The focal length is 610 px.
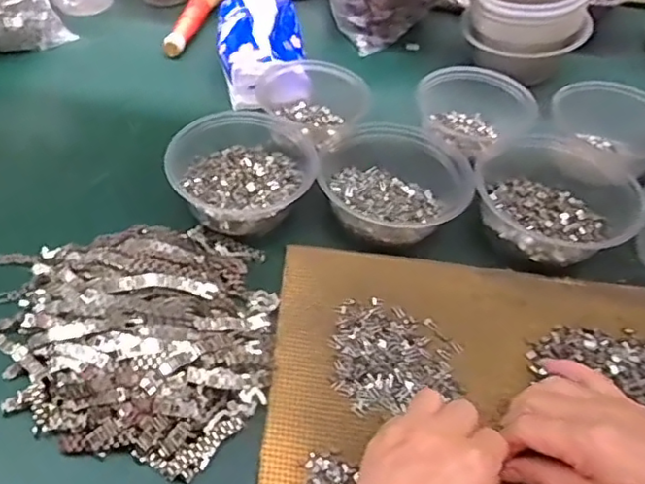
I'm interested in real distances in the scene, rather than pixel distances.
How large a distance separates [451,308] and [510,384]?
0.072 metres

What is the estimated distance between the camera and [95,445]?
0.413 m

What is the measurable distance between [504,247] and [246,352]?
250 mm

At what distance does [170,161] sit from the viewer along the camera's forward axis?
0.538 m

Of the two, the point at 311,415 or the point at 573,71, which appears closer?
the point at 311,415

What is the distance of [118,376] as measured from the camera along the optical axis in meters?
0.418

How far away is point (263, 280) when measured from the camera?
53.8cm

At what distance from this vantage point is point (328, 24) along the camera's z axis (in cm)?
86.0

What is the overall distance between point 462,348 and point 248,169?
257 millimetres

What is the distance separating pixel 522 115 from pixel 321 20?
0.344 m

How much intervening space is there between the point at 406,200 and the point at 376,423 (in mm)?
222

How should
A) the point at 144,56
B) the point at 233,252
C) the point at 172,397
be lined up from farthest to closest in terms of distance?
1. the point at 144,56
2. the point at 233,252
3. the point at 172,397

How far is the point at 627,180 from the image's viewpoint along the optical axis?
584mm

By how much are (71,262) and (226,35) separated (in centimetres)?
35.6

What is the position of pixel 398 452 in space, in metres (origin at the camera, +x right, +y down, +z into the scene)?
(0.041, 0.122, 0.369)

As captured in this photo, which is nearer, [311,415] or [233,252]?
[311,415]

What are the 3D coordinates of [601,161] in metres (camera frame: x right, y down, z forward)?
(0.245, -0.073, 0.600)

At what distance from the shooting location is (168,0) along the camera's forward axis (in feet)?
2.659

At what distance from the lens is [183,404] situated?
1.399ft

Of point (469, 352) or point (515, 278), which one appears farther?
point (515, 278)

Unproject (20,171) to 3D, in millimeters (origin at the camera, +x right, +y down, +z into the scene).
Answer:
(-325, -76, 607)

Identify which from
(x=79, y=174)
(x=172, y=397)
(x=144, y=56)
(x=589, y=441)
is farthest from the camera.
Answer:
(x=144, y=56)

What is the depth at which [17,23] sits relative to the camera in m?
0.687
